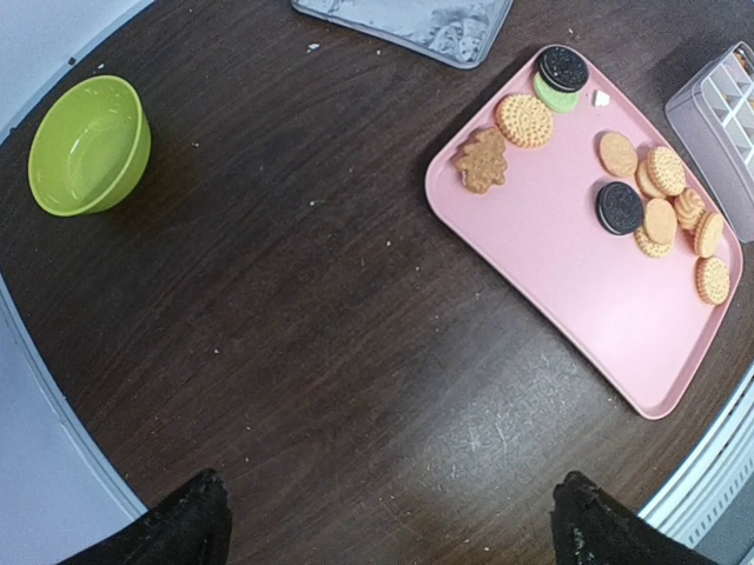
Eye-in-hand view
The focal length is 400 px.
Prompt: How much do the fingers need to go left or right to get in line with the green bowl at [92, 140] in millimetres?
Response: The lateral offset of the green bowl at [92, 140] from the gripper fingertips is 252 millimeters to the left.

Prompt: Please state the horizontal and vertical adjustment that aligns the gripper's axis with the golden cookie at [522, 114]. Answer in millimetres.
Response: In the gripper's frame, pointing the fingers straight at the golden cookie at [522, 114] calls for a shift of 105 millimeters to the right and 102 millimeters up.

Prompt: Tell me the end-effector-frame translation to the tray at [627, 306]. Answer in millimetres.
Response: The TCP reaches the tray at [627, 306] after a tool-frame translation of 203 millimeters to the right, 45 millimeters down and 207 millimeters forward.

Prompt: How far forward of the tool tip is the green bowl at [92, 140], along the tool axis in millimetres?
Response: The gripper's remaining advance to be level with the green bowl at [92, 140] is 220 millimeters.

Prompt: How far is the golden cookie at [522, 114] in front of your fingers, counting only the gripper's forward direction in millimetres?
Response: To be level with the golden cookie at [522, 114], the gripper must still advance 257 millimeters.

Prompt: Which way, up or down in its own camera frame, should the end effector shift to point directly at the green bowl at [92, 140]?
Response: To be aimed dead at the green bowl at [92, 140], I should move in my camera view up.

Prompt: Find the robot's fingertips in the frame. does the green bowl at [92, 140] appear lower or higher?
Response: In the frame, the green bowl at [92, 140] appears higher than the robot's fingertips.

